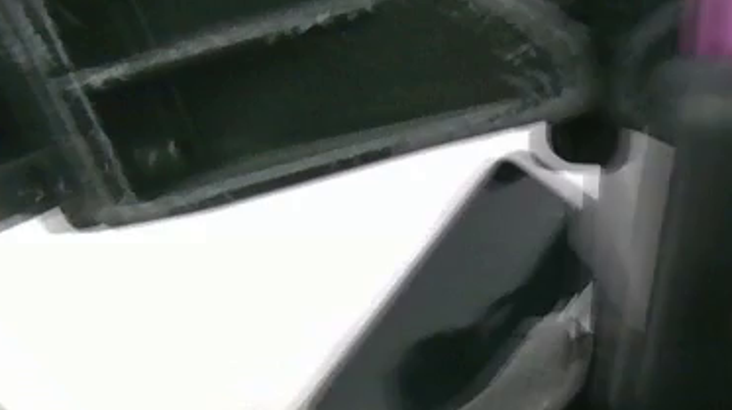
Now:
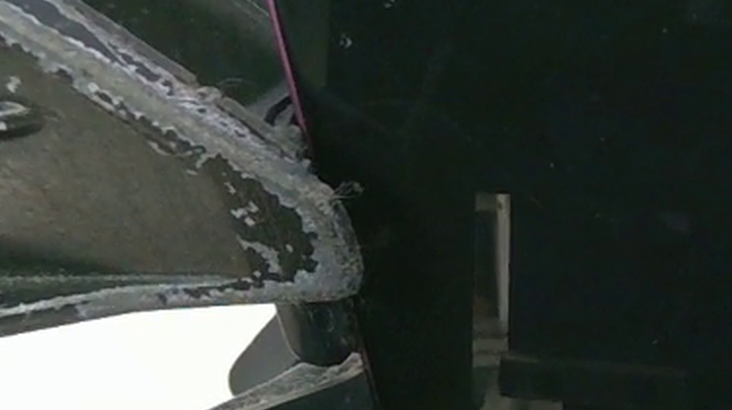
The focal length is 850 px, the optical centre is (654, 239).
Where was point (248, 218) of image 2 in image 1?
moved
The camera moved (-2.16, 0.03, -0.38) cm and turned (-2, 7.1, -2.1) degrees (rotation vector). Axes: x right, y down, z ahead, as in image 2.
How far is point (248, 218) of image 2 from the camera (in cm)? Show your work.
In image 1: it moved, so can't triangulate
Estimated depth ≈ 8.8 cm
